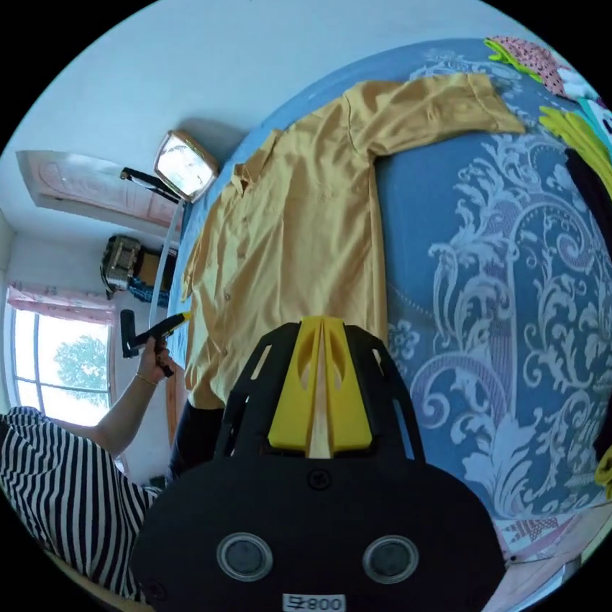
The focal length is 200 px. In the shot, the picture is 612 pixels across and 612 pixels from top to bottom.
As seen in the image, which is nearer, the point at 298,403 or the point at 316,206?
the point at 298,403

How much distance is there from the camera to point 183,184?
2.591ft

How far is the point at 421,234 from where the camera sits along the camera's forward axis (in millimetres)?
158

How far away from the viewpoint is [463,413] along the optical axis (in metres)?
0.10

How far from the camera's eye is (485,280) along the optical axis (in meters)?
0.11

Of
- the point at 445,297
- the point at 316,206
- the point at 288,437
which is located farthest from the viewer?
the point at 316,206

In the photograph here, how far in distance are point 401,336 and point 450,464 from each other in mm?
114

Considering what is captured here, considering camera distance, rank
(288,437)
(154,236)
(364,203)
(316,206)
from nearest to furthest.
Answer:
(288,437) → (364,203) → (316,206) → (154,236)

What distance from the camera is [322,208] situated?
0.805 feet

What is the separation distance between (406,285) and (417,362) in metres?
0.07

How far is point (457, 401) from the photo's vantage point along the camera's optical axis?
110mm

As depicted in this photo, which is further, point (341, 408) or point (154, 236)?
point (154, 236)

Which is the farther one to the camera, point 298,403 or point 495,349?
point 495,349

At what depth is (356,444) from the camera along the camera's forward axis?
0.05m

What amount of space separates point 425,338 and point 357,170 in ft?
0.68

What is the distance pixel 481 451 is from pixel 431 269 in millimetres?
152

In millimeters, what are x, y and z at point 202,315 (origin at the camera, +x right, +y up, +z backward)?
(-250, -19, -451)

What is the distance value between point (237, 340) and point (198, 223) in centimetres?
64.9

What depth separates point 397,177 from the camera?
7.24 inches

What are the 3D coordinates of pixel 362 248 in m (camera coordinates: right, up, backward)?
(0.057, 0.060, -0.197)

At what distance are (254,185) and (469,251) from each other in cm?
44.1

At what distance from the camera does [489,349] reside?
103 millimetres

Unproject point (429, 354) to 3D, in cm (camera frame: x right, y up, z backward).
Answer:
(9.6, -3.6, -13.4)
